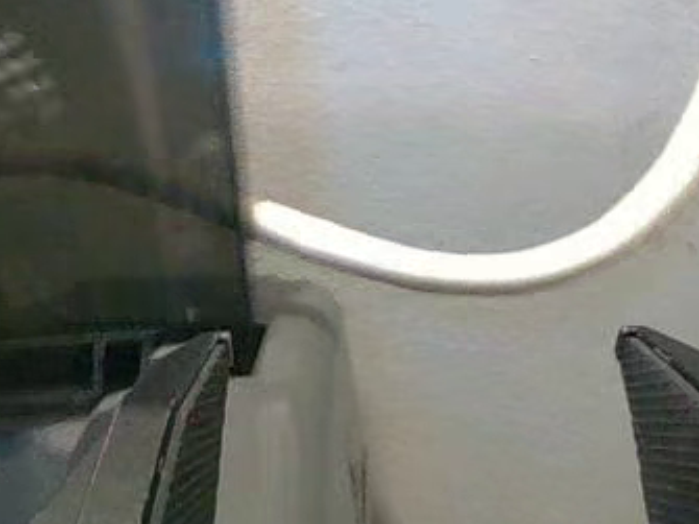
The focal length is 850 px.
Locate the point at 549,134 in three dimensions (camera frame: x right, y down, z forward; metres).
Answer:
(0.121, -0.077, 0.512)

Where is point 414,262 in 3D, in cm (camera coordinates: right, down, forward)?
(2.7, 0.0, 35.4)

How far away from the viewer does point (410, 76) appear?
50.7 centimetres

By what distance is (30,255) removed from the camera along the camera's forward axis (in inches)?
14.54

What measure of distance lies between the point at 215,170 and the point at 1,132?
9.5 cm

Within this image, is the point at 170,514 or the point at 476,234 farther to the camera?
the point at 476,234

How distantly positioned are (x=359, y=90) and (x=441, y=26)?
6.1cm

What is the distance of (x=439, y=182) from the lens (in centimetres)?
52.3

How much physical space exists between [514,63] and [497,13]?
3.1cm

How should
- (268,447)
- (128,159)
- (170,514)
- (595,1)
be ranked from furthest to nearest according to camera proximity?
(595,1) → (128,159) → (268,447) → (170,514)

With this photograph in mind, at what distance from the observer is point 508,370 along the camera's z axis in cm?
54.9

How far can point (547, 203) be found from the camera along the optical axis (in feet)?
1.717

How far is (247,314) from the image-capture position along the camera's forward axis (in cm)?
35.4

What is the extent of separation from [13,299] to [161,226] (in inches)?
3.16

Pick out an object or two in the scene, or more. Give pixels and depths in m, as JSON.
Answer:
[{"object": "hose", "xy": [589, 247], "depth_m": 0.357}]

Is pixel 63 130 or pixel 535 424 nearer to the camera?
pixel 63 130

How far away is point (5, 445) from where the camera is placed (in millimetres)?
351

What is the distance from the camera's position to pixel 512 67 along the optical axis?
0.503 m
